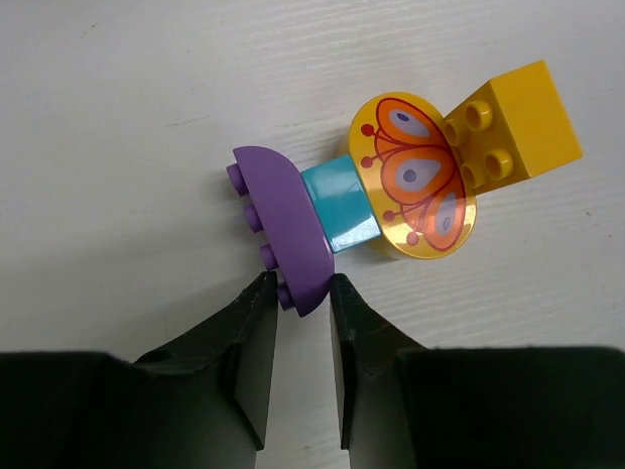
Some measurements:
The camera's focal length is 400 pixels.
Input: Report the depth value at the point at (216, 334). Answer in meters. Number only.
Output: 0.087
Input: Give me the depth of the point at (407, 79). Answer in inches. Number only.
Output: 6.9
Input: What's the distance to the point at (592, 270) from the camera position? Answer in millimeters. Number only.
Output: 187
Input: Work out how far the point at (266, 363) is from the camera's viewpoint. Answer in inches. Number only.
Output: 4.7
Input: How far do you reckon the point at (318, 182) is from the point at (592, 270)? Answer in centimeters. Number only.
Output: 14.7
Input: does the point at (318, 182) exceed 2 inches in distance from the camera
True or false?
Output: true
